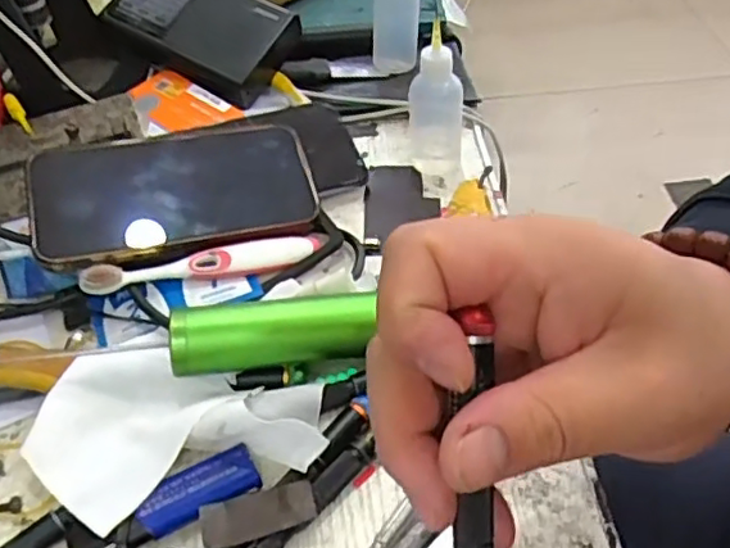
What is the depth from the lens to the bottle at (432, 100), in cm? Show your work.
Edges: (435, 21), (435, 178)
Physical span parallel to the image plane ≈ 10.3 cm
Span in pixels = 178 - 21 = 157 px
Focal length ≈ 730 px
Distance = focal length · physical span / span in pixels = 730 · 10.3 / 157 = 47.9 cm
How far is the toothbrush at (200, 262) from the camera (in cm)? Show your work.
Edges: (77, 281), (322, 245)
Physical span parallel to the image plane ≈ 14.2 cm
Span in pixels = √((322 - 77)² + (281 - 245)²) = 248 px
Distance = focal length · physical span / span in pixels = 730 · 14.2 / 248 = 41.8 cm
